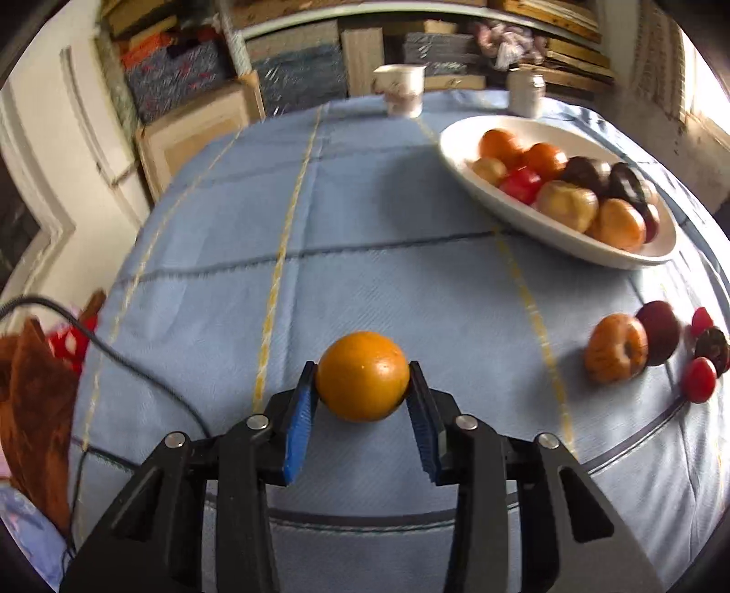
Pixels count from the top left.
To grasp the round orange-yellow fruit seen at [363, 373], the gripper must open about 3.3 centimeters.
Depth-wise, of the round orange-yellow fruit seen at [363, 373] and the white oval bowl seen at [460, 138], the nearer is the round orange-yellow fruit.
